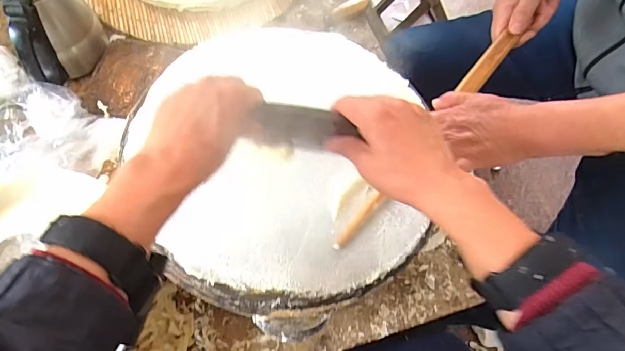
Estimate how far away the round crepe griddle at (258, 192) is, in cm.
47.8
